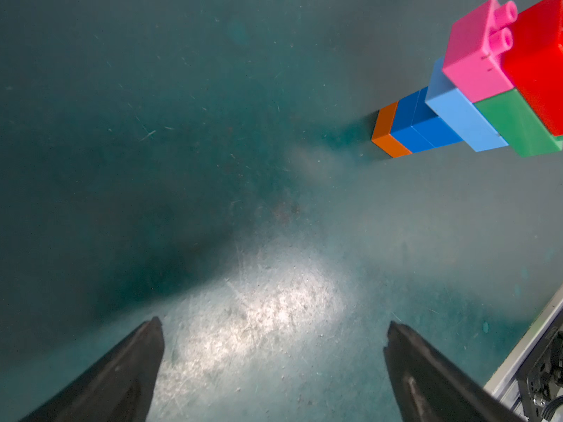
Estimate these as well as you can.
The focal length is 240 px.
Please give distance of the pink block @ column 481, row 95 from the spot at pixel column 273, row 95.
12.1cm

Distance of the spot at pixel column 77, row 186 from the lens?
11.6cm

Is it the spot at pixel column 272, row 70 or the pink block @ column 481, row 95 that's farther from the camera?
the spot at pixel column 272, row 70

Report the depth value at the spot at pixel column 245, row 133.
15.4cm

